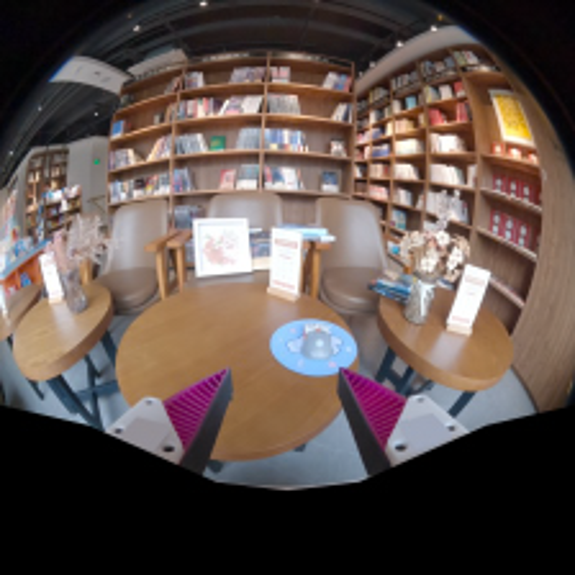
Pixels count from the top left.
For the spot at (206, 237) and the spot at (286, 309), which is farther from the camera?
The spot at (206, 237).
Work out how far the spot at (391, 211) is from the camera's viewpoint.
~2.998 m.
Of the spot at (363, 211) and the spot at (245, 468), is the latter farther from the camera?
No.
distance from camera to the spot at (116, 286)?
~0.900 m.
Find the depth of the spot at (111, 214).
~1.855 m.
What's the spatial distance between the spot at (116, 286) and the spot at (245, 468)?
~1.028 m.
